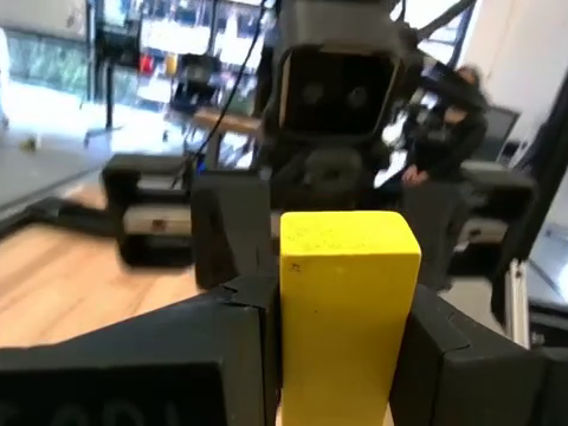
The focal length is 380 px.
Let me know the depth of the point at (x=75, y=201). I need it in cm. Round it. Around 68 centimetres
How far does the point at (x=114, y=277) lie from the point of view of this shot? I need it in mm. Around 525 millimetres
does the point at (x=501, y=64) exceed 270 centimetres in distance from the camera Yes
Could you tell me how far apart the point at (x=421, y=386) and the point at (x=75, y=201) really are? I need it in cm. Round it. Around 72 centimetres
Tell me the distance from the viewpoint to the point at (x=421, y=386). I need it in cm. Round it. Around 7 centimetres
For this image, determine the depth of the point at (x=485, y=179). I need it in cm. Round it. Around 16 centimetres
